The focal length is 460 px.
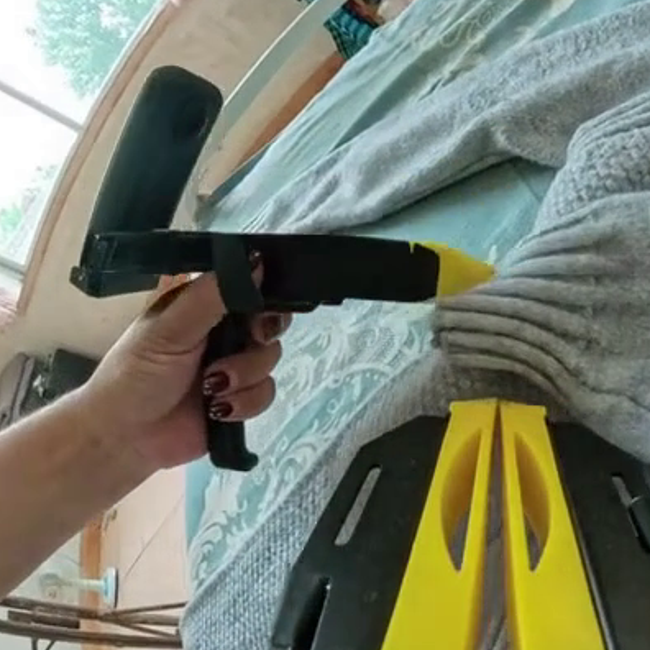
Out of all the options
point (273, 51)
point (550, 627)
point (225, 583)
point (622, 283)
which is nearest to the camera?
point (550, 627)

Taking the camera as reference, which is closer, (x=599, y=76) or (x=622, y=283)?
(x=622, y=283)

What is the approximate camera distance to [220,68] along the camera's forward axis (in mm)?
2985

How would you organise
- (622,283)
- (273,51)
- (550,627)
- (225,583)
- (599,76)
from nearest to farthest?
1. (550,627)
2. (622,283)
3. (599,76)
4. (225,583)
5. (273,51)

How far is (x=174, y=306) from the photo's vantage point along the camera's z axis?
196 millimetres

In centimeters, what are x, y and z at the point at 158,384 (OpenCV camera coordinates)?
(-7.6, 2.4, 20.7)

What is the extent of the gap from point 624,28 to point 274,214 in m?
0.447

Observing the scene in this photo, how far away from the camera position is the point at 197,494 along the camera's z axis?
0.517 m

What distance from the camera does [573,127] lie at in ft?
0.904

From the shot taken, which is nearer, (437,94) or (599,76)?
(599,76)

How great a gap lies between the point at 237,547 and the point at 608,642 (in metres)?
0.395

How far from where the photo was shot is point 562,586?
0.189ft

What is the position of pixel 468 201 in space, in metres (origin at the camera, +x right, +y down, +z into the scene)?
(0.106, -0.099, 0.345)

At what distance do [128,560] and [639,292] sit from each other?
11.845ft

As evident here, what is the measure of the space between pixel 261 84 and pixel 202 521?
2.318 ft

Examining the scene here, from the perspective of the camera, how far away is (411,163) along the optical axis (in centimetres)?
40.9

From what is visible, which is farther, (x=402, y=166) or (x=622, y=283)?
(x=402, y=166)

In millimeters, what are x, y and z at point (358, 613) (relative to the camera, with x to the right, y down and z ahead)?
(3, 44, 64)

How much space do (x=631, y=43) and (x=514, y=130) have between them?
0.131 meters

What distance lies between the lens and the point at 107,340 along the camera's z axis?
4.134 m

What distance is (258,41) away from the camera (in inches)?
113.96

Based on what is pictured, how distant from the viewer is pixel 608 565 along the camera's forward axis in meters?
0.058

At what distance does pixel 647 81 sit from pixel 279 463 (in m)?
0.411
